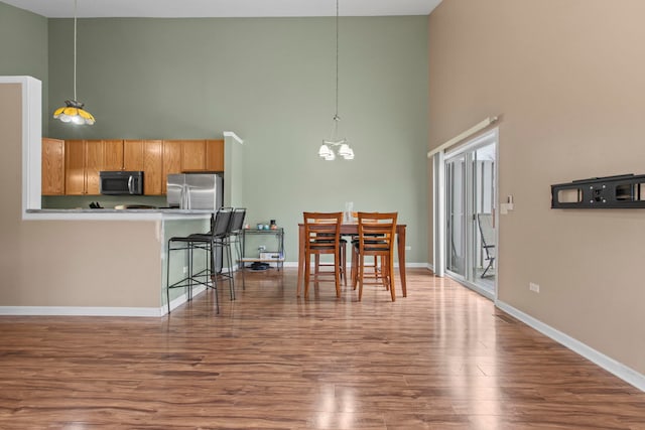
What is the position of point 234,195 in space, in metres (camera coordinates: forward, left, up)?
(6.18, 1.52, 0.33)

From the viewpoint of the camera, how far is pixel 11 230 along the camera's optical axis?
11.6 ft

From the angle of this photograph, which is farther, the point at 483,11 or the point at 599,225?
the point at 483,11

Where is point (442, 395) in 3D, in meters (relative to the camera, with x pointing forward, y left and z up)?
(1.97, -0.66, -0.99)

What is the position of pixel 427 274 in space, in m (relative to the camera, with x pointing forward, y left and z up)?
(5.95, -1.74, -0.98)

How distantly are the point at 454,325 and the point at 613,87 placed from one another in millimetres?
2144

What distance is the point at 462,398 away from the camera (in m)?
1.94

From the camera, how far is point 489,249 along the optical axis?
5586mm

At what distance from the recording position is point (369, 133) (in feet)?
21.9

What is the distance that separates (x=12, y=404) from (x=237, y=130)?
543cm

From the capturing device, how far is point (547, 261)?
3.05 meters

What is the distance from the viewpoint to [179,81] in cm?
666

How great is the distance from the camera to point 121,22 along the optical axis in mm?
6688

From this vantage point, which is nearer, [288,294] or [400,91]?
[288,294]

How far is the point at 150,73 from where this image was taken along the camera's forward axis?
21.9 ft

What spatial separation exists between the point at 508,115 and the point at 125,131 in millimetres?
6300

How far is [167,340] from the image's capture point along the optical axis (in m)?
2.81

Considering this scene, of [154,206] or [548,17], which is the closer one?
[548,17]

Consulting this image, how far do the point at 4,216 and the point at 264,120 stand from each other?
163 inches

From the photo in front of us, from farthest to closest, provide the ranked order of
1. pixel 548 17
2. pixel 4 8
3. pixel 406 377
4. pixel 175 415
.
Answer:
pixel 4 8, pixel 548 17, pixel 406 377, pixel 175 415

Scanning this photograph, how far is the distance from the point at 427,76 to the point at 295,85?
8.02 feet

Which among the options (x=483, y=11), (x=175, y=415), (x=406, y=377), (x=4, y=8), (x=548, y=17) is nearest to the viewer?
(x=175, y=415)

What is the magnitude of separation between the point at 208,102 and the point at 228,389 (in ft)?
19.0
